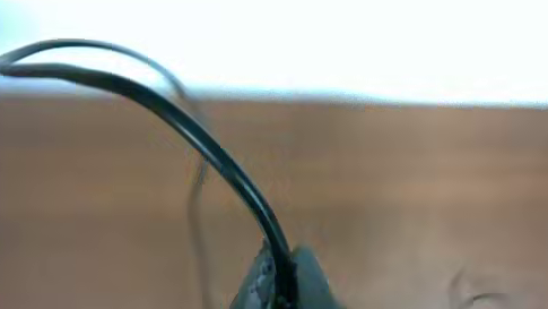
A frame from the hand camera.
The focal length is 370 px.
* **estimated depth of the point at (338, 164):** 44.9cm
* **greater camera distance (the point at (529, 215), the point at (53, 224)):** the point at (529, 215)
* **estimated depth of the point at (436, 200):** 45.2cm
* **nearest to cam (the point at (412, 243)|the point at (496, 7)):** the point at (496, 7)
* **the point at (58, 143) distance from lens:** 41.4cm
